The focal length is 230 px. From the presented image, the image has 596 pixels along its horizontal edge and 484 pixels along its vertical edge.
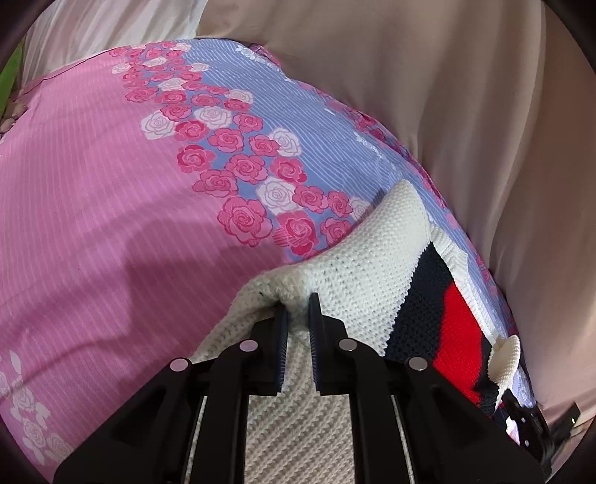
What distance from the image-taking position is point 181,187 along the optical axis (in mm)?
139

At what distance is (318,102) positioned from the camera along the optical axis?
294 millimetres

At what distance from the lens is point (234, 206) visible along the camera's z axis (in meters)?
0.152

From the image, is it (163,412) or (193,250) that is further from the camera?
(193,250)

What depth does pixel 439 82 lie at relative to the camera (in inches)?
9.63

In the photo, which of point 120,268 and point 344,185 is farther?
point 344,185

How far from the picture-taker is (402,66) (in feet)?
0.854

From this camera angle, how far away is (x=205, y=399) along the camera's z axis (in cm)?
6.2

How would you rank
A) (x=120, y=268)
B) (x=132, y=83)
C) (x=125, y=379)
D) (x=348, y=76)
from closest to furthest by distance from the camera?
(x=125, y=379) → (x=120, y=268) → (x=132, y=83) → (x=348, y=76)

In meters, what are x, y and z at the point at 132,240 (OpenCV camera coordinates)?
(-0.096, -0.001, 0.108)

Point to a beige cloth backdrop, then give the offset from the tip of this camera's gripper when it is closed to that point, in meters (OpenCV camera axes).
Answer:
(466,112), offset (0.260, -0.235, 0.107)

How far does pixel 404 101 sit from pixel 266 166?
0.993 ft

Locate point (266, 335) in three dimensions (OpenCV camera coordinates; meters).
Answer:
(-0.012, 0.037, 0.086)

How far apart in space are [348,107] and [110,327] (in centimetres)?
45.5

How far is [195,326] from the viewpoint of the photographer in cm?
10.7

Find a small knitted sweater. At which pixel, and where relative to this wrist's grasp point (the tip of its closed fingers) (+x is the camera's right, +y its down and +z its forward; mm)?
[365, 261], offset (45, -22, 16)

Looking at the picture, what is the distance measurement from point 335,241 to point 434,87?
325mm

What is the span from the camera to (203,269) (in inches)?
4.86
